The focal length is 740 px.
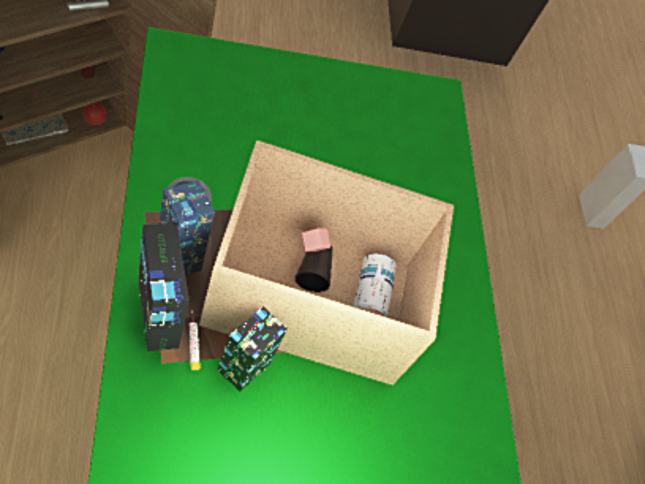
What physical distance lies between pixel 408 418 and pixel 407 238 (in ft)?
1.21

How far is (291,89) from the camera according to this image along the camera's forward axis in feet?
5.96

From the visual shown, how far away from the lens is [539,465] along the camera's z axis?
7.618 ft

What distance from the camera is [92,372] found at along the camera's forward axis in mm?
2114

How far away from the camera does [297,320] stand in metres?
1.33

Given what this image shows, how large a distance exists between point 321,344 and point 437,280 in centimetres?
24.4

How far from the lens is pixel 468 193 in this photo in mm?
1784

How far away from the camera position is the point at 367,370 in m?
1.43

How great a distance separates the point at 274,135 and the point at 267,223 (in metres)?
0.25

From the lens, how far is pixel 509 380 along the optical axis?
8.073ft

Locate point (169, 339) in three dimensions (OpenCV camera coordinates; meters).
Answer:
(-0.280, 0.178, 1.341)

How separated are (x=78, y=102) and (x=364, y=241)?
126.5cm

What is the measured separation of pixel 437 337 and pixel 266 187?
473mm

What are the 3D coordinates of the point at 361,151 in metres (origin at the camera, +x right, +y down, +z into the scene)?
(0.091, -0.214, 1.769)

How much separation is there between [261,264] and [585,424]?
146.4cm

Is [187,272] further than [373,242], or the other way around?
[373,242]

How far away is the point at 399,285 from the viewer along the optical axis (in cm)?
158.7

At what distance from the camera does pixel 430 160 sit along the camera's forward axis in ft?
5.94

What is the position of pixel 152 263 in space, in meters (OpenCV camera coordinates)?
(-0.287, 0.036, 1.241)
